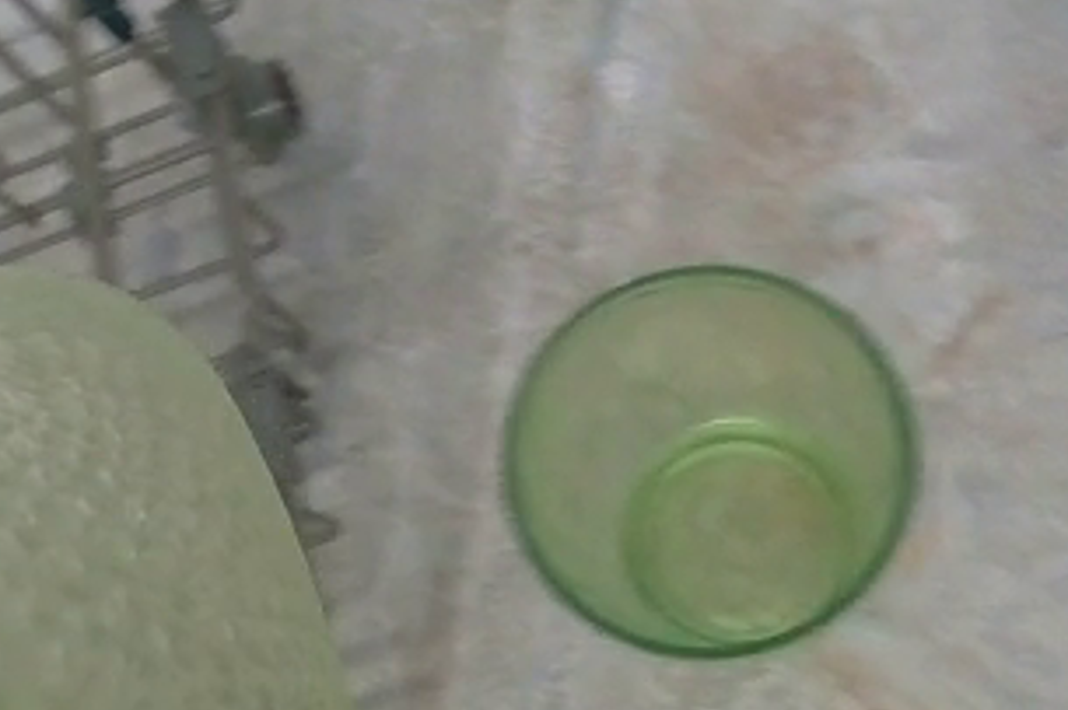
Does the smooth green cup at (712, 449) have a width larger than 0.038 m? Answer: Yes.
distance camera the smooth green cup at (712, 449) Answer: 0.368 m.
